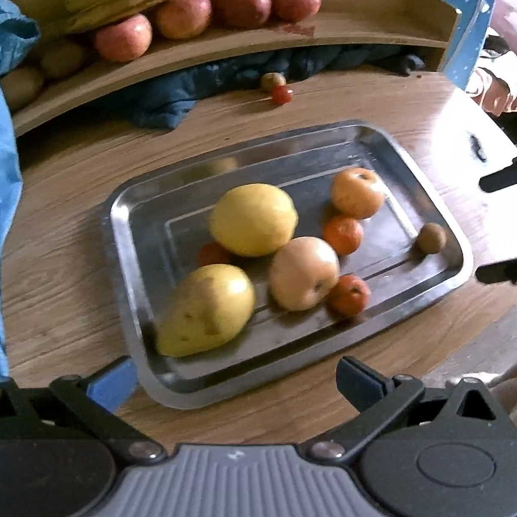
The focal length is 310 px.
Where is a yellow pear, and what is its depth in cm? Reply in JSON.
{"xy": [211, 306], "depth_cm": 18.5}
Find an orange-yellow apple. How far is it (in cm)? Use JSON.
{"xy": [305, 267], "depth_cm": 20.0}
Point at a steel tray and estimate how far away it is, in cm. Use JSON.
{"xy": [155, 222], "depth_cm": 26.5}
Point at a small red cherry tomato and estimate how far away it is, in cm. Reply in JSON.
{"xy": [281, 95], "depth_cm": 30.7}
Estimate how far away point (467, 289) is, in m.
0.233
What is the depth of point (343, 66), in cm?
34.2
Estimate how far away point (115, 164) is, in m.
0.295
